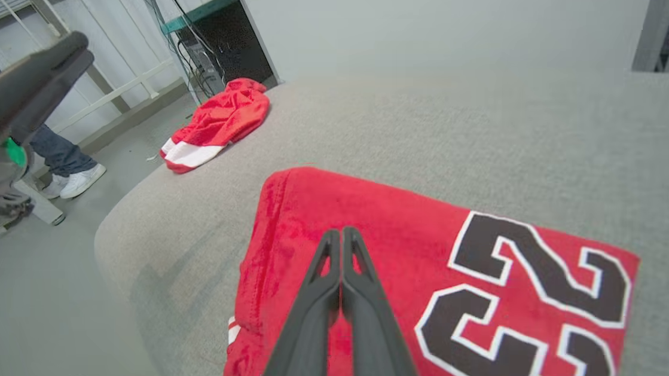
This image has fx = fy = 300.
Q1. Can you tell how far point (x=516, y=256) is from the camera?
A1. 14.1 centimeters

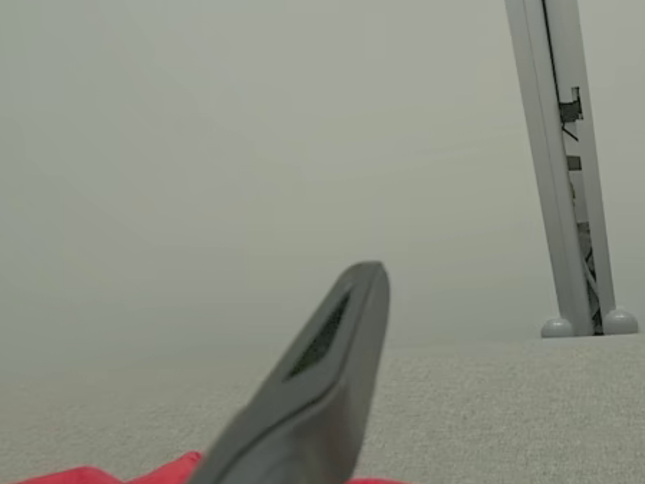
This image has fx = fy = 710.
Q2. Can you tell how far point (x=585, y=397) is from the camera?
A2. 40.3 centimeters

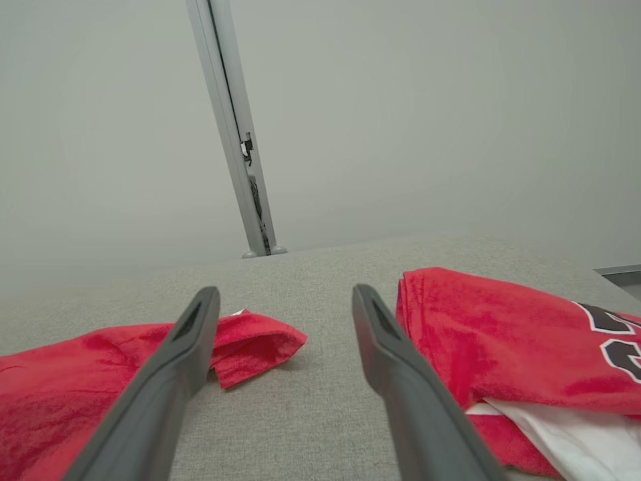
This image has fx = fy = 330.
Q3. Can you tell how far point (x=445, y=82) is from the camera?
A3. 65.8 centimeters

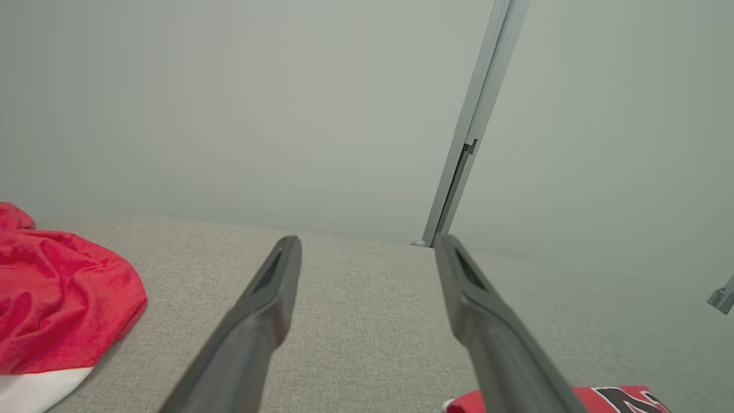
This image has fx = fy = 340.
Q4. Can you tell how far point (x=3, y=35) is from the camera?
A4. 56.2 centimeters

